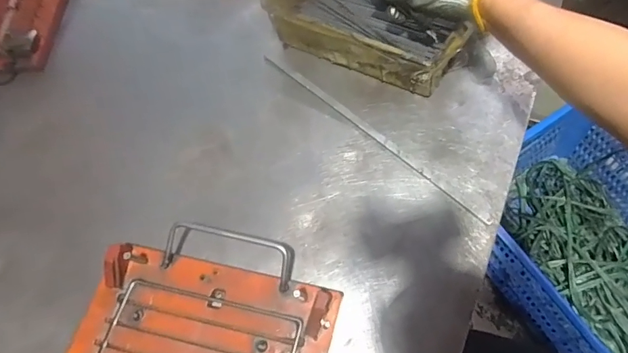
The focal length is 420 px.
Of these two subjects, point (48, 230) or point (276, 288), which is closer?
point (276, 288)

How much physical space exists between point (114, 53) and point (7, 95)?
14.2cm

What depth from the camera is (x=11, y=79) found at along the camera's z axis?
638mm

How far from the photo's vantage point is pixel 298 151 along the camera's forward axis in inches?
20.00

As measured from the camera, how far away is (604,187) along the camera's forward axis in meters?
1.008

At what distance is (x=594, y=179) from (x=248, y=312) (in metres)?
0.993

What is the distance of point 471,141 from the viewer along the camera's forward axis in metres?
0.478

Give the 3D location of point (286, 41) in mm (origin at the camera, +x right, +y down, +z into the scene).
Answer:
(-35, -182, 568)

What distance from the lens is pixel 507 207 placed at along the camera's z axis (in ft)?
3.637

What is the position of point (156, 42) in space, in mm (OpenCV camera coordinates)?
(-226, -198, 649)

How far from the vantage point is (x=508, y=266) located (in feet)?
2.949

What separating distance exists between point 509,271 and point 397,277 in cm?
59.2

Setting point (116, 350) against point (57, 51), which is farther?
point (57, 51)

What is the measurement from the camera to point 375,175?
482mm

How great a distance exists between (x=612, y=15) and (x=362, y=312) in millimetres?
1470

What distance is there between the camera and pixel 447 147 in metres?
0.482

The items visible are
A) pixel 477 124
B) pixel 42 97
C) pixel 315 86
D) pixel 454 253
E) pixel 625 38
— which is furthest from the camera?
pixel 42 97

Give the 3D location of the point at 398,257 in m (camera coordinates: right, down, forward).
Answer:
(0.090, 0.085, 0.444)

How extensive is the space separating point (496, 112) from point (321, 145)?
0.214 meters

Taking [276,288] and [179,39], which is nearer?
[276,288]

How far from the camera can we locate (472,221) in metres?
0.443

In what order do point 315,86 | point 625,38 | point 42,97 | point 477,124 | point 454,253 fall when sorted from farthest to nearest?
point 42,97, point 315,86, point 477,124, point 454,253, point 625,38

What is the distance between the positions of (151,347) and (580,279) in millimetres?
929
